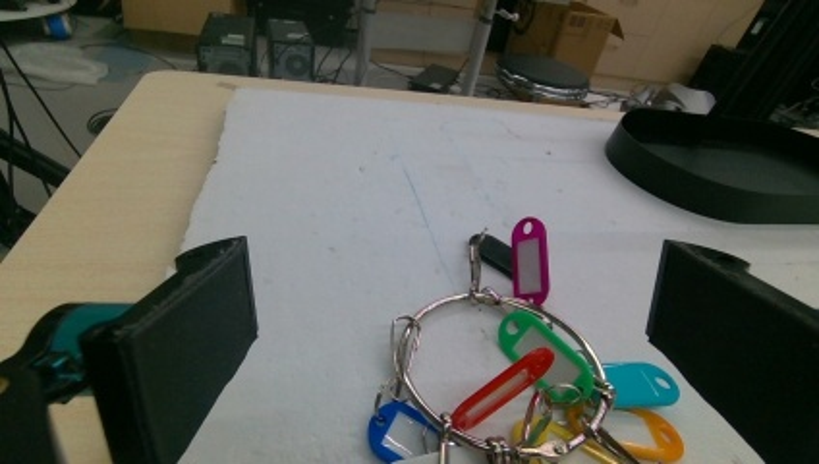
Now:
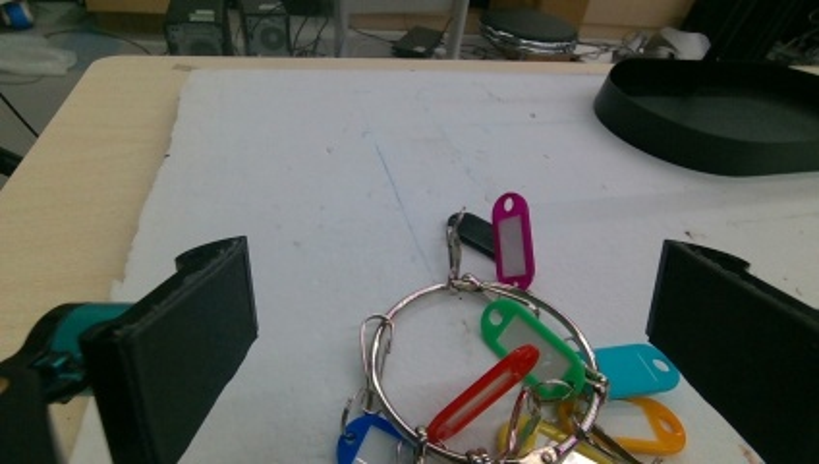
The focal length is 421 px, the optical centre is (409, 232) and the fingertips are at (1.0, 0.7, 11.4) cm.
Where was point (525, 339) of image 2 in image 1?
[540, 344]
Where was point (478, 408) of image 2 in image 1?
[495, 404]
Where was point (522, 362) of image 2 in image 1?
[537, 364]
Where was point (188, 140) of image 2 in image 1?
[233, 150]
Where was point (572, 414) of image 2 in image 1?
[581, 416]
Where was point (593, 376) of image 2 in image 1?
[601, 384]
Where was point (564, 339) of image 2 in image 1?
[575, 350]
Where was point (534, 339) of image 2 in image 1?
[548, 345]
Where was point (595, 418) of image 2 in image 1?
[602, 420]
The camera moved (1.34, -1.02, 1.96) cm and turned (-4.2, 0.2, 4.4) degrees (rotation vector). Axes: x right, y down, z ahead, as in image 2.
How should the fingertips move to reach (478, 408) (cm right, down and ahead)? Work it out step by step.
Match in image 1: (495, 404)
Lens distortion: small
Without the rotation = (495, 404) rotated by (4.2, -0.2, -4.4) degrees = (503, 362)
Parallax in y = 362 - 408 = -46 px
Pixels from centre = 362 - 232 = 130 px
Depth = (focal length · move down - pixels from centre · move ahead) / parallax = (421 · (-1.02) - 130 · 1.96) / (-46) = (-429.42 - 254.8) / (-46) = -684.22 / (-46) = 14.9 cm
Right of the camera = (x - centre x) · depth / focal length = (478 - 409) · 14.9 / 421 = 2.4 cm
Down from the camera = (y - centre y) · depth / focal length = (408 - 232) · 14.9 / 421 = 6.2 cm
From the fingertips = (right, down, depth) - fingertips = (2.4, 6.2, 14.9) - (1.0, 0.7, 11.4) = (1.4, 5.5, 3.5) cm
Between the fingers? no
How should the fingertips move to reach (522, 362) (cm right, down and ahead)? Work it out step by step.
Match in image 1: (537, 364)
Lens distortion: small
Without the rotation = (537, 364) rotated by (4.2, -0.2, -4.4) degrees = (541, 321)
Parallax in y = 321 - 362 = -41 px
Pixels from centre = 321 - 232 = 89 px
Depth = (focal length · move down - pixels from centre · move ahead) / parallax = (421 · (-1.02) - 89 · 1.96) / (-41) = (-429.42 - 174.44) / (-41) = -603.86 / (-41) = 14.7 cm
Right of the camera = (x - centre x) · depth / focal length = (522 - 409) · 14.7 / 421 = 3.9 cm
Down from the camera = (y - centre y) · depth / focal length = (362 - 232) · 14.7 / 421 = 4.5 cm
From the fingertips = (right, down, depth) - fingertips = (3.9, 4.5, 14.7) - (1.0, 0.7, 11.4) = (2.9, 3.8, 3.3) cm
Between the fingers? no
